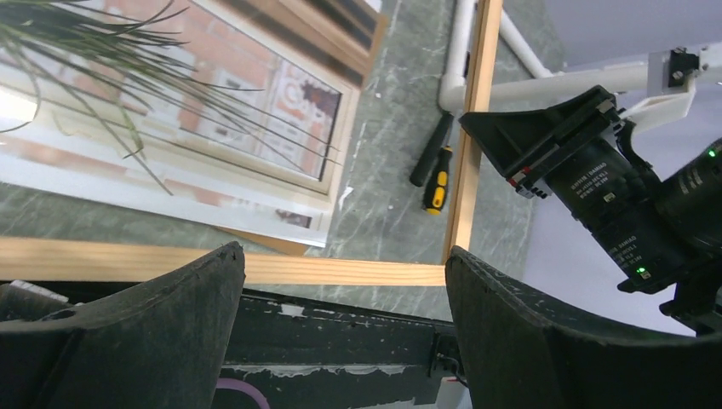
Projected onto the approach axis, the distance from the fingertips to the wooden moulding at [36, 259] comes to 14 mm.
The wooden strip at [484, 36] is located 307 mm from the end effector's fingertips.
The lateral offset of the wooden moulding at [36, 259] from the gripper fingertips is 160 mm left.
